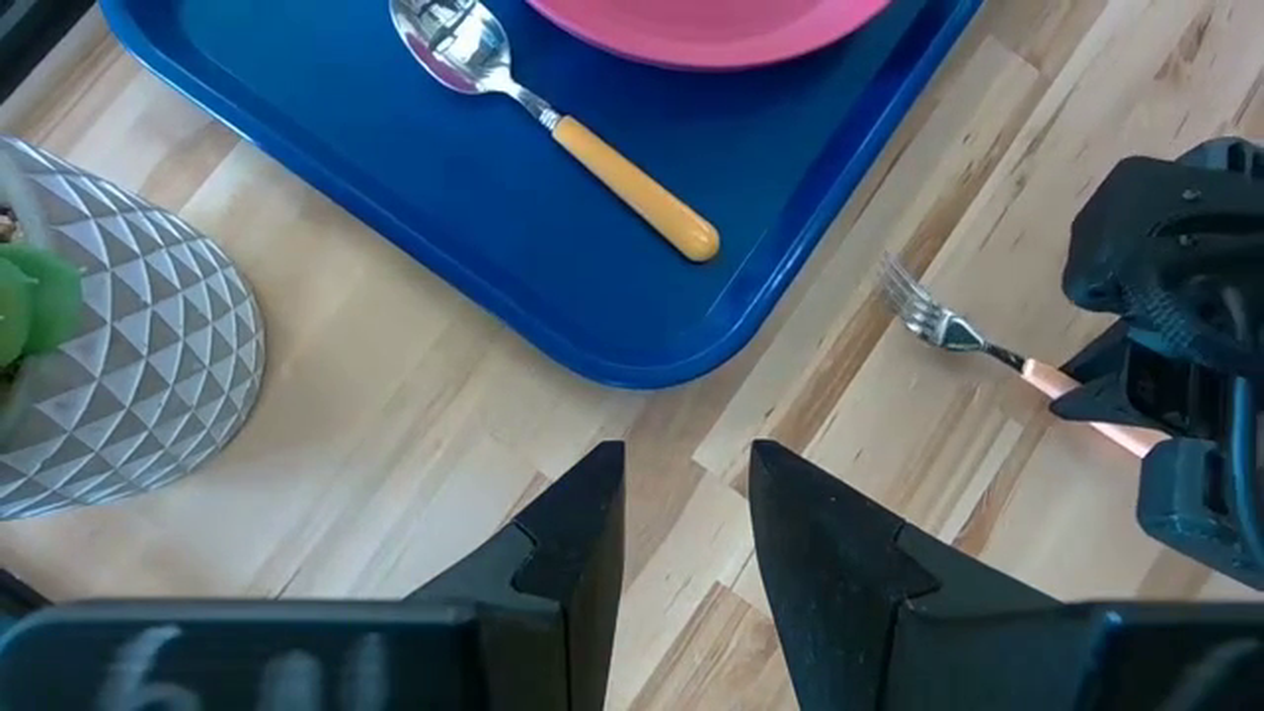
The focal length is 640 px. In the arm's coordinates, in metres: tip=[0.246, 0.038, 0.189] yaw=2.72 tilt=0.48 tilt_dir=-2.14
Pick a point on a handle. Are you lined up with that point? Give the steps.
Handle: at (678, 224)
Spot straight below the gripper: (628, 454)
Error right in the picture ~ 0.024 m
Error up in the picture ~ 0.110 m
Picture right, in the arm's axes = (cos(yaw), sin(yaw)) = (cos(2.72), sin(2.72)) = (-0.912, 0.409)
Picture up, in the arm's axes = (-sin(yaw), cos(yaw)) = (-0.409, -0.912)
Move = error right * picture right + error up * picture up = 0.024 * (-0.912, 0.409) + 0.110 * (-0.409, -0.912) = (-0.067, -0.091) m
Goal = tip + move = (0.246, 0.038) + (-0.067, -0.091) = (0.179, -0.053) m
Distance to move = sqrt((-0.067)**2 + (-0.091)**2) = 0.113 m
Lined up (within 0.02 m)? 0.113 >= 0.02, so no
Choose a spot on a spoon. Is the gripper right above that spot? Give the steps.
Spoon: at (455, 36)
Spot straight below the gripper: (628, 454)
Error right in the picture ~ -0.082 m
Error up in the picture ~ 0.195 m
Picture right, in the arm's axes = (cos(yaw), sin(yaw)) = (cos(2.72), sin(2.72)) = (-0.912, 0.409)
Picture up, in the arm's axes = (-sin(yaw), cos(yaw)) = (-0.409, -0.912)
Move = error right * picture right + error up * picture up = -0.082 * (-0.912, 0.409) + 0.195 * (-0.409, -0.912) = (-0.005, -0.211) m
Goal = tip + move = (0.246, 0.038) + (-0.005, -0.211) = (0.241, -0.173) m
Distance to move = sqrt((-0.005)**2 + (-0.211)**2) = 0.211 m
Lined up (within 0.02 m)? 0.211 >= 0.02, so no
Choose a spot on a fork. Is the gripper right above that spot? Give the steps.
Fork: at (937, 324)
Spot straight below the gripper: (628, 454)
Error right in the picture ~ 0.159 m
Error up in the picture ~ 0.064 m
Picture right, in the arm's axes = (cos(yaw), sin(yaw)) = (cos(2.72), sin(2.72)) = (-0.912, 0.409)
Picture up, in the arm's axes = (-sin(yaw), cos(yaw)) = (-0.409, -0.912)
Move = error right * picture right + error up * picture up = 0.159 * (-0.912, 0.409) + 0.064 * (-0.409, -0.912) = (-0.171, 0.007) m
Goal = tip + move = (0.246, 0.038) + (-0.171, 0.007) = (0.075, 0.045) m
Distance to move = sqrt((-0.171)**2 + 0.007**2) = 0.171 m
Lined up (within 0.02 m)? 0.171 >= 0.02, so no
